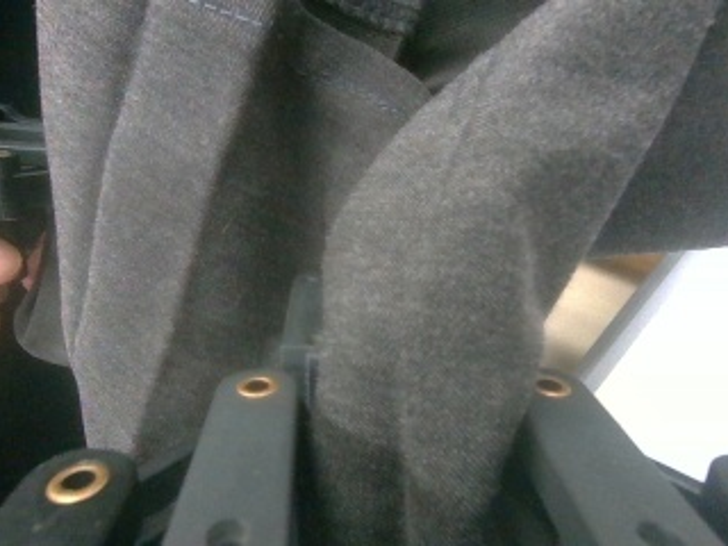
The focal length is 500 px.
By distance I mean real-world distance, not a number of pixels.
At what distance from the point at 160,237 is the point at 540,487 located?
0.259 feet

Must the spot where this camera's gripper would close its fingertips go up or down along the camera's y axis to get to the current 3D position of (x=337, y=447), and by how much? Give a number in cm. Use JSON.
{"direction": "down", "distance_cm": 1.9}

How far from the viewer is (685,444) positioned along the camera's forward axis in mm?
214

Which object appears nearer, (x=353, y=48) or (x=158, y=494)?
(x=158, y=494)

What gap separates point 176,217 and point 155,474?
4.8 cm

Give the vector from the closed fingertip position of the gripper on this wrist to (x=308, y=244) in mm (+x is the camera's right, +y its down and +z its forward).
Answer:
(-14, -13, 0)

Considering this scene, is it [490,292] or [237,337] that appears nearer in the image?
[490,292]

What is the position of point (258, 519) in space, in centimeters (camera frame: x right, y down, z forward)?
(-1.1, 2.6, 5.1)

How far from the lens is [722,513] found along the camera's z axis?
0.06 metres

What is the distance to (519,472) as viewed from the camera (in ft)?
0.23

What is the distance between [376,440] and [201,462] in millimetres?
24

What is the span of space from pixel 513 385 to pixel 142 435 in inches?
3.45

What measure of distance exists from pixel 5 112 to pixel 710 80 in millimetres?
216

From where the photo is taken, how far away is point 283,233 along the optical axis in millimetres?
108

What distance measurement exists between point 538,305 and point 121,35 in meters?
0.09

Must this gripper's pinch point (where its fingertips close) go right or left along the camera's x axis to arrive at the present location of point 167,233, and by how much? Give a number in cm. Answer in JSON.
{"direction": "left", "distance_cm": 4.0}

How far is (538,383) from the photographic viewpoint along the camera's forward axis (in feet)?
0.26

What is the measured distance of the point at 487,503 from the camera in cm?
7.1

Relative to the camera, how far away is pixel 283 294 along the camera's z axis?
0.12 meters

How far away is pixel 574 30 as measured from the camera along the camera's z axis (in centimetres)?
6.7

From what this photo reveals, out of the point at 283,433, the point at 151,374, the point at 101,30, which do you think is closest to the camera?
the point at 283,433

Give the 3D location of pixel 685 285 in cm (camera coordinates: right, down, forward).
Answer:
(15.6, 0.6, 25.0)

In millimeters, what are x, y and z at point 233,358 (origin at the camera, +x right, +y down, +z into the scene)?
(-30, 20, 112)

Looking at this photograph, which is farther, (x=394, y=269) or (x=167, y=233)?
(x=167, y=233)

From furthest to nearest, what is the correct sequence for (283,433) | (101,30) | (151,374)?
(151,374) → (101,30) → (283,433)

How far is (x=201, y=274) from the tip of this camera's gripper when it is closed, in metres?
0.04

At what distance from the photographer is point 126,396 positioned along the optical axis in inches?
4.50
